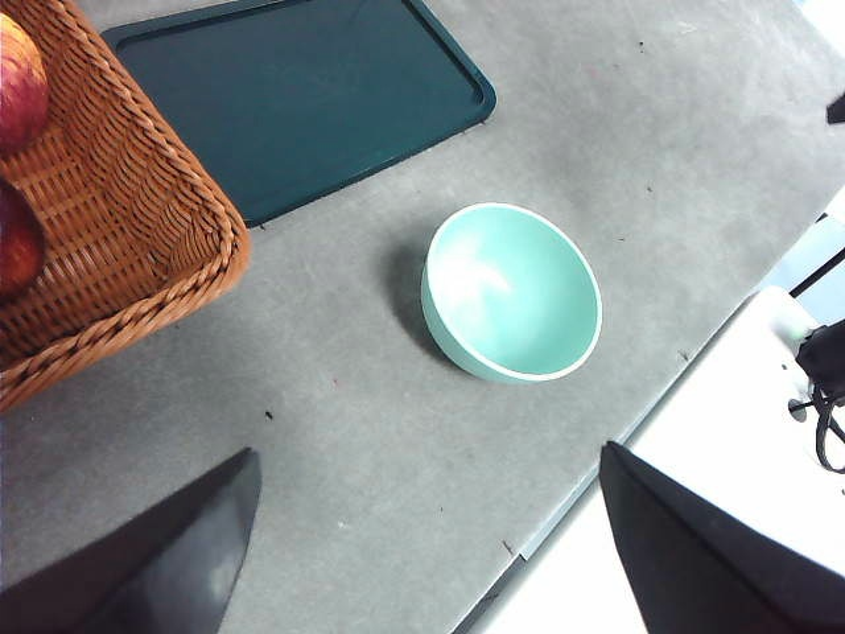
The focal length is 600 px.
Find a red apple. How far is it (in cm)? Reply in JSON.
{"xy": [21, 69], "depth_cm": 28.9}
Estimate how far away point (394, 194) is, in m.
0.432
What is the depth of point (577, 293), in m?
0.407
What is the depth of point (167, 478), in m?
0.304
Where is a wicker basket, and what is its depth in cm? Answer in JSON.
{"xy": [148, 241], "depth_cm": 33.6}
